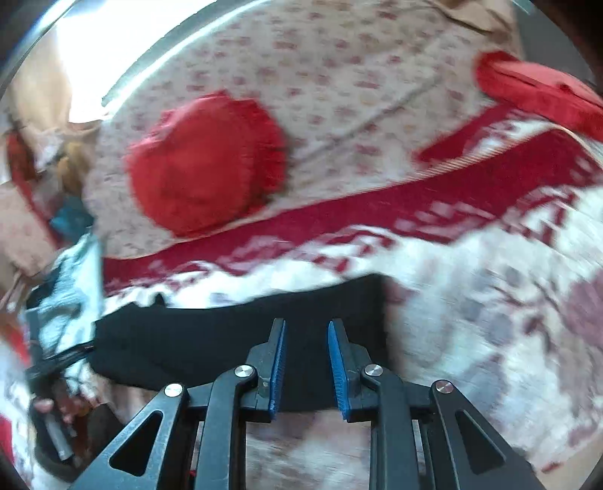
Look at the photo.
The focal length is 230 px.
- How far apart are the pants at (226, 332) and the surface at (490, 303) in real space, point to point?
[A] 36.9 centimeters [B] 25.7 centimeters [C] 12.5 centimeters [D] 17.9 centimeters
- B
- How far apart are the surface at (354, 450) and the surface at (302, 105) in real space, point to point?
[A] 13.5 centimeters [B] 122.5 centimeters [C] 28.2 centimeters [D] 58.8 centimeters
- D
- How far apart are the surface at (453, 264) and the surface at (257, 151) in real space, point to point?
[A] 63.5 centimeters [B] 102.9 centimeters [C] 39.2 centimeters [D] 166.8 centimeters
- C
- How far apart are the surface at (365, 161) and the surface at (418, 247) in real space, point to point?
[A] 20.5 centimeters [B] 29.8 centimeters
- B
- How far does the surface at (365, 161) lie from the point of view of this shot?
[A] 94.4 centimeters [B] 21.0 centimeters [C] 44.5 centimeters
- C
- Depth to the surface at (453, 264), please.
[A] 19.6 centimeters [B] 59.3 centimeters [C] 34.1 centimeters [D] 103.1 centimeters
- A
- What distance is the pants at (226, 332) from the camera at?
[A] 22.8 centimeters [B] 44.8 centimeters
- A
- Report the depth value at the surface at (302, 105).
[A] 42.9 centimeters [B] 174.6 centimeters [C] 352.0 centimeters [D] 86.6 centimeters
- A
